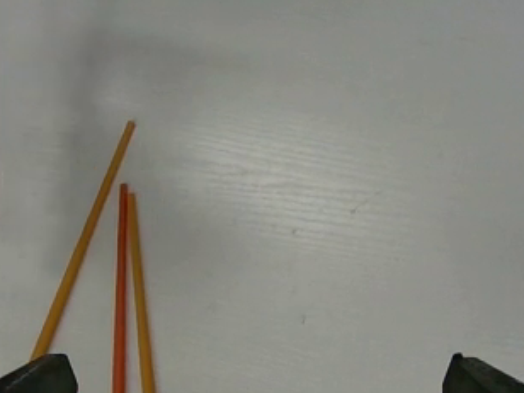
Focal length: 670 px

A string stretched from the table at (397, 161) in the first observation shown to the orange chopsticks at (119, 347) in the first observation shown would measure 19.4 cm.
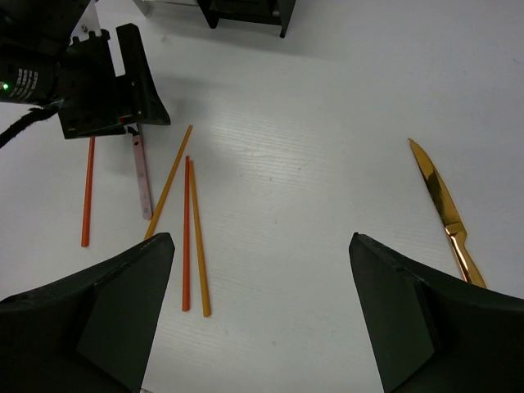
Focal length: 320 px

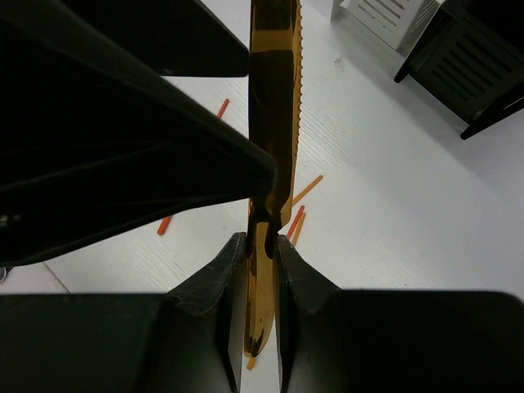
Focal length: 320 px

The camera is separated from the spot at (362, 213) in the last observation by 37.1 cm.
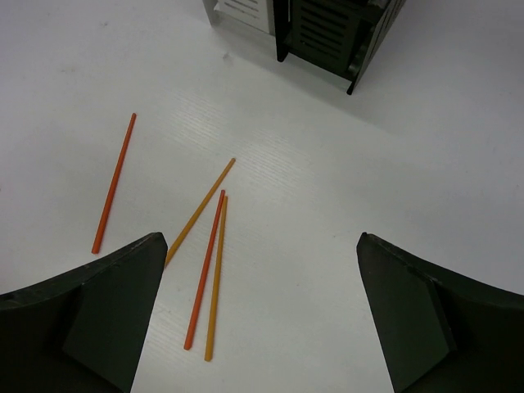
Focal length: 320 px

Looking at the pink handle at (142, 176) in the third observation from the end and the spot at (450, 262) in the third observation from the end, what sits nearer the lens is the spot at (450, 262) in the third observation from the end.
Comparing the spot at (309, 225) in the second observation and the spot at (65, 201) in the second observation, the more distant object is the spot at (65, 201) in the second observation.
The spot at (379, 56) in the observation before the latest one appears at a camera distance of 39.0 cm.
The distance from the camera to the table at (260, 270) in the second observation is 36.5 cm.
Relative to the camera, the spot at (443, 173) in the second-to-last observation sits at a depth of 36.5 cm.
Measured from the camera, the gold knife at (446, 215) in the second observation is 33.6 cm away.
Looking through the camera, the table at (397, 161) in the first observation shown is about 38.9 cm away.
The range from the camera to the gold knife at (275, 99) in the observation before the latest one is 11.5 cm.
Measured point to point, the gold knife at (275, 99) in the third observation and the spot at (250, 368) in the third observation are 34.1 cm apart.
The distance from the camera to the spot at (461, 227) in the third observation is 35.6 cm.
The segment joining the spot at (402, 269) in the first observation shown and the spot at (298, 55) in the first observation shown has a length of 14.9 cm.
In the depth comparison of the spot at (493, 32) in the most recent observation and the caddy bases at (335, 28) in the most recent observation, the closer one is the caddy bases at (335, 28) in the most recent observation.
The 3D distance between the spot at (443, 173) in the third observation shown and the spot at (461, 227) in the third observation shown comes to 6.2 cm.
